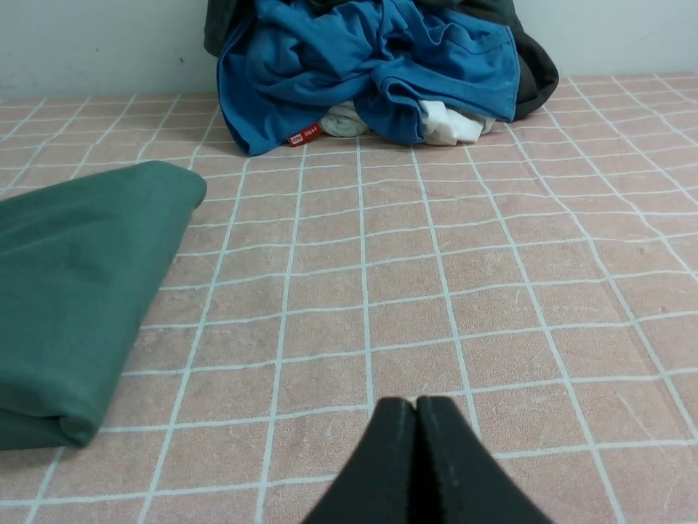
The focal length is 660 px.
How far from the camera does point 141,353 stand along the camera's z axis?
1.219 feet

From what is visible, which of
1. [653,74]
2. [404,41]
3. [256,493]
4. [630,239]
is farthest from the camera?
[653,74]

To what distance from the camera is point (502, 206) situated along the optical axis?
0.49m

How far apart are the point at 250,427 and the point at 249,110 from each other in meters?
0.36

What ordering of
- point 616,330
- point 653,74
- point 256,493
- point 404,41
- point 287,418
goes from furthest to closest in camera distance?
1. point 653,74
2. point 404,41
3. point 616,330
4. point 287,418
5. point 256,493

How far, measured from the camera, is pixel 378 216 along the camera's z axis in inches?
19.16

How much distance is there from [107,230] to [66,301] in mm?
63

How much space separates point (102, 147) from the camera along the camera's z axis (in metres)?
0.62

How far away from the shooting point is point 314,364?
35.5cm

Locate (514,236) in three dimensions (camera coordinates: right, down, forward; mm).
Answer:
(115, -18, 453)

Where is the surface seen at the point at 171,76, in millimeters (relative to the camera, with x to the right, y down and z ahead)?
(-196, -205, 753)

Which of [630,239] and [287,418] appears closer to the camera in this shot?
[287,418]

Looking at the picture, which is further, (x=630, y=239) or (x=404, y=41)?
(x=404, y=41)

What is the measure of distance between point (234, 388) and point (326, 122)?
1.097ft

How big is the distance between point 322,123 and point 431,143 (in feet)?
0.34

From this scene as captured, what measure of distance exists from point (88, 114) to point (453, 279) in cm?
47.3

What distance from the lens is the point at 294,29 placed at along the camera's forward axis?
56.2cm

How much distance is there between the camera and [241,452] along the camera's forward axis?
0.31m

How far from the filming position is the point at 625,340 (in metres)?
0.36

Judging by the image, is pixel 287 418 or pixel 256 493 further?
pixel 287 418

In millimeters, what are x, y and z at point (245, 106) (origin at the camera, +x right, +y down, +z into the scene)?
(-92, -139, 602)

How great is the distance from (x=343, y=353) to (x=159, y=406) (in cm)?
9.7

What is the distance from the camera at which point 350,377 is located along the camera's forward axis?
0.34 m
